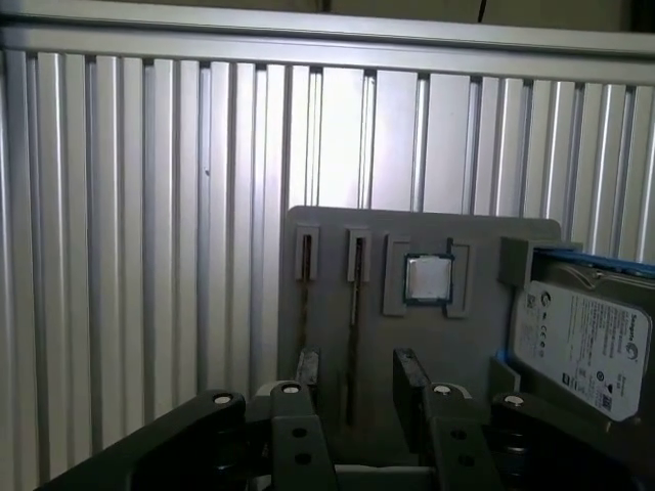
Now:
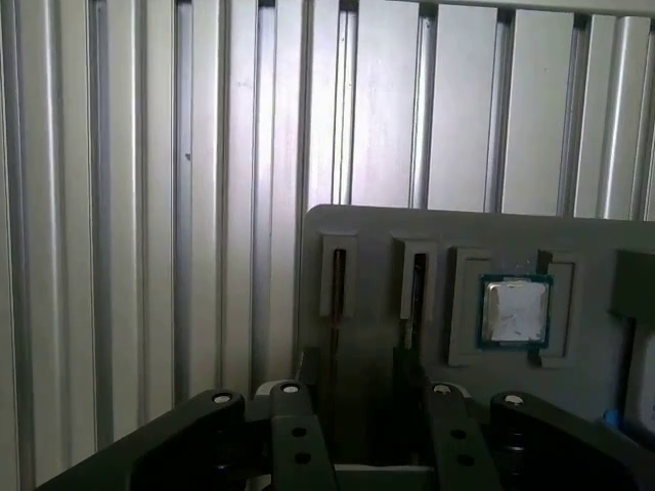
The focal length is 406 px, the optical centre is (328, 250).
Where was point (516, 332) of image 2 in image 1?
[428, 292]
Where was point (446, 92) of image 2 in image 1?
[383, 129]
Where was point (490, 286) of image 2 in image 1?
[410, 261]
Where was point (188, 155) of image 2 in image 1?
[207, 172]
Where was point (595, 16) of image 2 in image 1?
[485, 78]
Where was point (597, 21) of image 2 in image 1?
[486, 82]
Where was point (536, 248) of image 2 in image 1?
[445, 235]
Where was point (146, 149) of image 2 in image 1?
[179, 167]
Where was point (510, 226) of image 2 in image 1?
[425, 220]
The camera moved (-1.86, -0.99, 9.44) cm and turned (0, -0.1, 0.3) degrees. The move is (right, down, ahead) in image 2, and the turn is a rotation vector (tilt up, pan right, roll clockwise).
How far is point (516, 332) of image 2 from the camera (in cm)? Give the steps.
Match in image 1: (428, 292)
Lens distortion: small
Without the rotation = (428, 292) rotated by (0, 0.1, -0.3) degrees = (429, 291)
Shift in x = 429 - 516 = -87 px
Pixels from centre = 429 - 328 = 101 px
Depth = (focal length × move right - pixels from centre × move ahead) / shift = (406 × (-1.86) - 101 × 9.44) / (-87) = (-755.16 - 953.44) / (-87) = -1708.6 / (-87) = 19.6 cm
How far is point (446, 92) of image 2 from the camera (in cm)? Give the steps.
Match in image 1: (383, 129)
Lens distortion: small
Without the rotation = (383, 129) rotated by (0, 0.1, -0.3) degrees = (383, 129)
Shift in x = 383 - 446 = -63 px
Pixels from centre = 383 - 328 = 55 px
Depth = (focal length × move right - pixels from centre × move ahead) / shift = (406 × (-1.86) - 55 × 9.44) / (-63) = (-755.16 - 519.2) / (-63) = -1274.36 / (-63) = 20.2 cm
